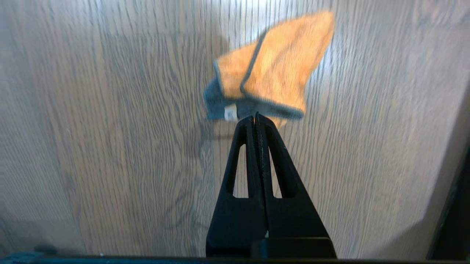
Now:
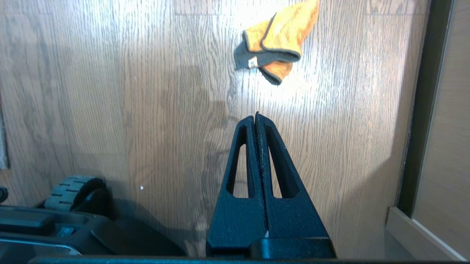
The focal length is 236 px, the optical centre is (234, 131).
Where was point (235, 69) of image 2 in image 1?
[208, 116]
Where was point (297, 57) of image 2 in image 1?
[297, 117]
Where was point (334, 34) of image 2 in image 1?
[358, 60]
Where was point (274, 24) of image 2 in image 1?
[262, 54]
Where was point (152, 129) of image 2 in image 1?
[102, 192]
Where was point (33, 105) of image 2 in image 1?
out of view
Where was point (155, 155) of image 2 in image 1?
[112, 221]
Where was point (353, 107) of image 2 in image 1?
[377, 160]
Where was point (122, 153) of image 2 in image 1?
[70, 220]
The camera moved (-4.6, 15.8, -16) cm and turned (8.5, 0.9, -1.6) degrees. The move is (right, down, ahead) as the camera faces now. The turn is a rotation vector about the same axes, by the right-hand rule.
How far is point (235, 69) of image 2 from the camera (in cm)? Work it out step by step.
In image 1: (208, 116)
Lens distortion: small
Corrected for the turn = (208, 116) rotated by (-8.5, -0.9, 1.6) degrees = (204, 150)
Parallax in y = 150 − 69 = 81 px
Pixels from centre = 150 − 131 = 19 px
Depth = (focal length × move down − pixels from centre × move ahead) / parallax = (236 × 15.8 − 19 × (-16)) / 81 = (3728.8 − (-304)) / 81 = 4032.8 / 81 = 49.8 cm
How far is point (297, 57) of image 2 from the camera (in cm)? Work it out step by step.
In image 1: (297, 117)
Lens distortion: small
Corrected for the turn = (297, 117) rotated by (-8.5, -0.9, 1.6) degrees = (293, 154)
Parallax in y = 154 − 57 = 97 px
Pixels from centre = 154 − 131 = 23 px
Depth = (focal length × move down − pixels from centre × move ahead) / parallax = (236 × 15.8 − 23 × (-16)) / 97 = (3728.8 − (-368)) / 97 = 4096.8 / 97 = 42.2 cm
